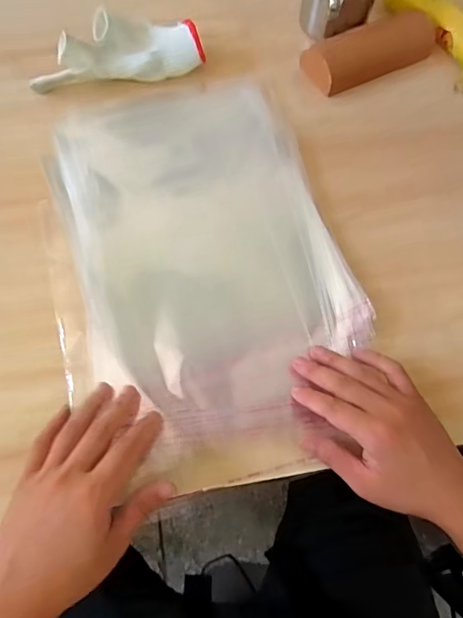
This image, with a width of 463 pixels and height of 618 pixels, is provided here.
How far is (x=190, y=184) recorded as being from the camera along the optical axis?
50.0 cm

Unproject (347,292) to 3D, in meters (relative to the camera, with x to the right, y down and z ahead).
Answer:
(0.110, -0.015, 0.443)

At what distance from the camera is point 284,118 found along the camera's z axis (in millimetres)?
529

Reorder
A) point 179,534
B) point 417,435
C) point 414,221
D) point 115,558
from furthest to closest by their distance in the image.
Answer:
point 179,534 > point 414,221 > point 417,435 > point 115,558

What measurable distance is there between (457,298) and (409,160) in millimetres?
189

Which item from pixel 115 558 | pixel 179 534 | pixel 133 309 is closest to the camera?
pixel 115 558

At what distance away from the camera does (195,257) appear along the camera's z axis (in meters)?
0.468

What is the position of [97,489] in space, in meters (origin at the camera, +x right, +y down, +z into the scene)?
(-0.089, 0.120, 0.309)

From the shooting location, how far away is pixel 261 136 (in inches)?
20.31

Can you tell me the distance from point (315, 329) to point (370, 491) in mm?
147

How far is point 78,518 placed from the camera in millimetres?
299

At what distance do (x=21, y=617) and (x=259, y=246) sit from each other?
351mm

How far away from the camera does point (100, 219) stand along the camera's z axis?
47.3cm

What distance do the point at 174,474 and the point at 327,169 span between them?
0.355m

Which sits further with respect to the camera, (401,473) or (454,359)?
(454,359)

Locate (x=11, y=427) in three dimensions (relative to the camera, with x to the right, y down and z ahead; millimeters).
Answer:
(-188, 102, 398)

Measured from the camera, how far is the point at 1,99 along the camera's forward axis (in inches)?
21.47

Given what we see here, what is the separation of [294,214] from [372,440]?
23.9cm

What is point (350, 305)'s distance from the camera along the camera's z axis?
17.20 inches

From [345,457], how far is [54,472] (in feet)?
0.724

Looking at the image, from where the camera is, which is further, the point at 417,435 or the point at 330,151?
the point at 330,151

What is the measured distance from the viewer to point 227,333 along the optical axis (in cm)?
43.7

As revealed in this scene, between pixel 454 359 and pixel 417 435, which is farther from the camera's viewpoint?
pixel 454 359
